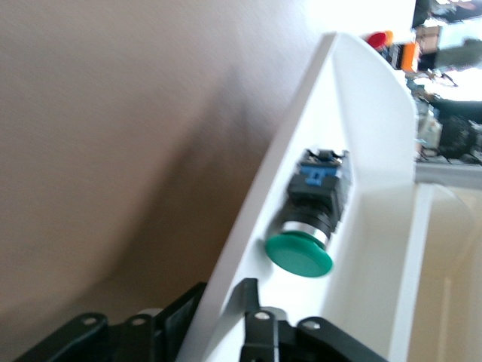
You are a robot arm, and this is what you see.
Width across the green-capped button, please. Roughly 3.4 cm
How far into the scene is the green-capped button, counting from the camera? Roughly 14.4 cm
